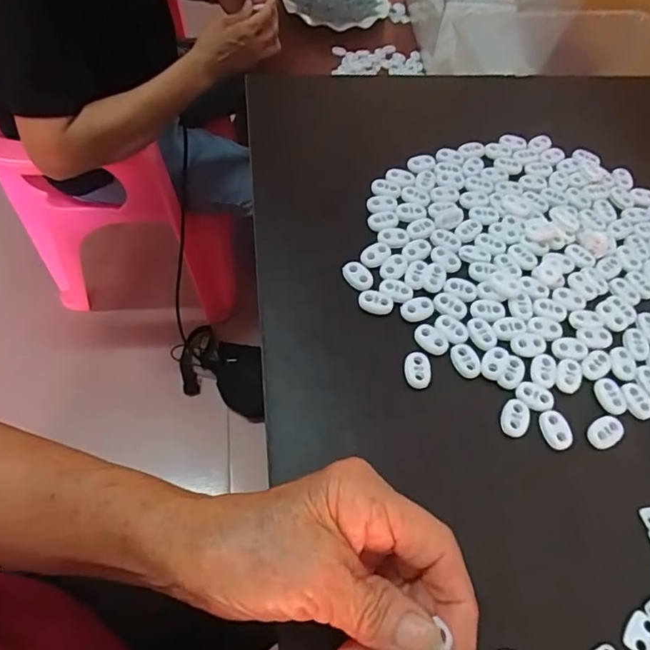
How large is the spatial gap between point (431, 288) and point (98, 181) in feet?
2.385

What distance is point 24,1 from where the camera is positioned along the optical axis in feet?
3.341

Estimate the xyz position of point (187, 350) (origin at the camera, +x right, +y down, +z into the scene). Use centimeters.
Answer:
(-28.8, 5.1, 111.0)

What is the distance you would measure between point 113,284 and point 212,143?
2.140 feet

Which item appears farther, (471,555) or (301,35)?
(301,35)

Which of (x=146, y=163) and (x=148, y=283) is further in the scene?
(x=148, y=283)

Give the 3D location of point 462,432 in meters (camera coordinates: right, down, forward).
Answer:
(0.080, 0.062, 0.300)

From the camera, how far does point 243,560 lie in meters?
0.199

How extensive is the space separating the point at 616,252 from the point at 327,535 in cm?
29.8

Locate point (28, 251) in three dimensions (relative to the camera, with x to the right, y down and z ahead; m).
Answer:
(-0.890, -0.224, 1.587)

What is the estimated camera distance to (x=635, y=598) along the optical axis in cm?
26.0

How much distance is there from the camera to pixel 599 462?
29.4 centimetres

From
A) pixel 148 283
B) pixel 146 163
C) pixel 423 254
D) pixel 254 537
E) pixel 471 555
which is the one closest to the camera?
pixel 254 537

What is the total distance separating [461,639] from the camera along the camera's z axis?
20.1cm

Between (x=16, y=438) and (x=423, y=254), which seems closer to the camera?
(x=16, y=438)

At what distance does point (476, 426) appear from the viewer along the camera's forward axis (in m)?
0.301

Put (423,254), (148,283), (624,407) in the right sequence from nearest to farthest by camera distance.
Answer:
(624,407) < (423,254) < (148,283)

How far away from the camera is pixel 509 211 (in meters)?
0.376

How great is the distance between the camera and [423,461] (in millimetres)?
294

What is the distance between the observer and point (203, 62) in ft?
2.419

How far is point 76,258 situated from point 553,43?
3.162ft

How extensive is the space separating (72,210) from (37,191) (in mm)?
68

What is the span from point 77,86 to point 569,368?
1.349 m
